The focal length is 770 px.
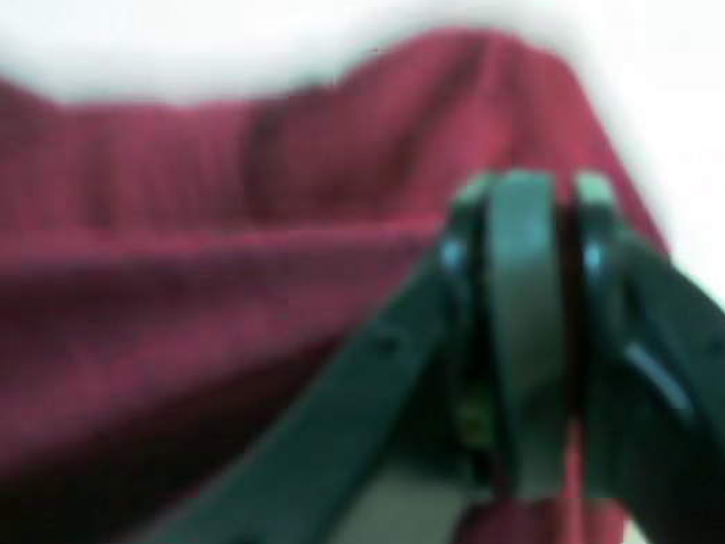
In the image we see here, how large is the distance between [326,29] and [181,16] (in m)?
0.046

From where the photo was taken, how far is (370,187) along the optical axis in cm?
22.4

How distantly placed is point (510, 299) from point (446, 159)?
0.134m

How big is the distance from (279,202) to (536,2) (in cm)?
13.1

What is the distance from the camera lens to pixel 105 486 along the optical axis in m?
0.197

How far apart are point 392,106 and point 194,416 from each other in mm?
102

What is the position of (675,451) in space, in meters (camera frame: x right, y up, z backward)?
(0.032, -0.019, -0.074)

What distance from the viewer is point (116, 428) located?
0.651ft

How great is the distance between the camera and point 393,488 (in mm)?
75

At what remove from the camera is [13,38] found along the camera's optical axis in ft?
0.892

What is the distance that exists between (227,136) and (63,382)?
0.078 m

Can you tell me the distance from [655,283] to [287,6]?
0.719 ft

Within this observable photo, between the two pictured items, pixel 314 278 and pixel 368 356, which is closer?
pixel 368 356

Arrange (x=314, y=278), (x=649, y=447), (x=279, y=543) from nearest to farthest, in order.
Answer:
(x=279, y=543), (x=649, y=447), (x=314, y=278)

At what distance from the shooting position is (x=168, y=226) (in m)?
0.223

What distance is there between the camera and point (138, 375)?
0.202 metres

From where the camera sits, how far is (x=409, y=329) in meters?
0.089

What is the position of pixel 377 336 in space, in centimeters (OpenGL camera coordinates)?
(0.2, -0.7, -8.9)

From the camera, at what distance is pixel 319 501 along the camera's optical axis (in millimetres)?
65

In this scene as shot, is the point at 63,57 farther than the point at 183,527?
Yes

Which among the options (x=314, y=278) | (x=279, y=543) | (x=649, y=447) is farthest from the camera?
(x=314, y=278)

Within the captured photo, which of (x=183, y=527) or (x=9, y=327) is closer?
(x=183, y=527)

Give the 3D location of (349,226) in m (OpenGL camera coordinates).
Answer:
(-0.002, 0.012, -0.216)
